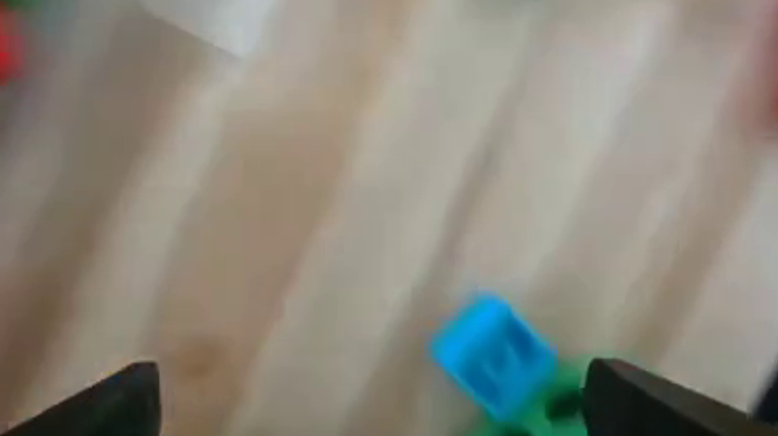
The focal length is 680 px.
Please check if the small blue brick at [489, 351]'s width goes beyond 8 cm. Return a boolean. False
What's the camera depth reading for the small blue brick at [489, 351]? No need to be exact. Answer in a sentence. Seen from the camera, the small blue brick at [489, 351] lies at a depth of 24 cm.
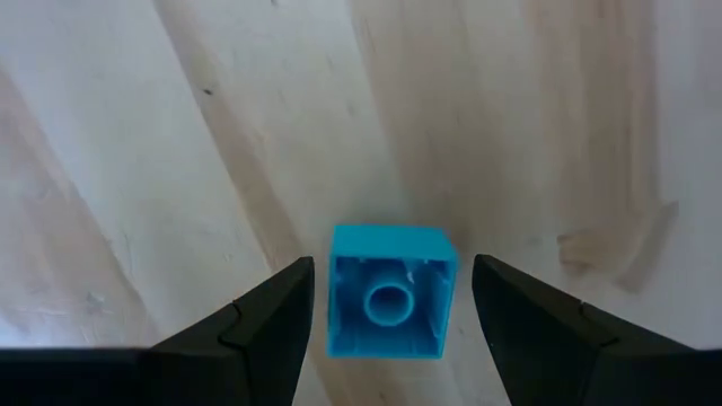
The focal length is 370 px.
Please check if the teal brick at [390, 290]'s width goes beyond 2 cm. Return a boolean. True
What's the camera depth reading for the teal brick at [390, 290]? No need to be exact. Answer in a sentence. Seen from the camera, the teal brick at [390, 290] lies at a depth of 10 cm.
